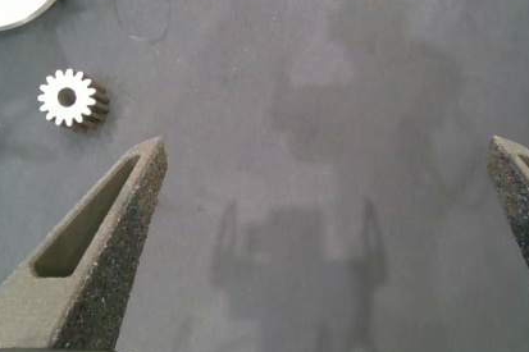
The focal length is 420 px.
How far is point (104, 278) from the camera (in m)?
0.084
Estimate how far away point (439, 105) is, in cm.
32.4
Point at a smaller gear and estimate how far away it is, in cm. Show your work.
Position in the image: (72, 97)
Edges: (67, 126), (81, 71)
Size in pixels = sqrt((81 - 67)**2 + (126 - 71)**2) = 57 px
Real size ~ 4.1 cm
Depth = focal length * real size / size in pixels = 420 * 4.1 / 57 = 30.2 cm
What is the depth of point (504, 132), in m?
0.323
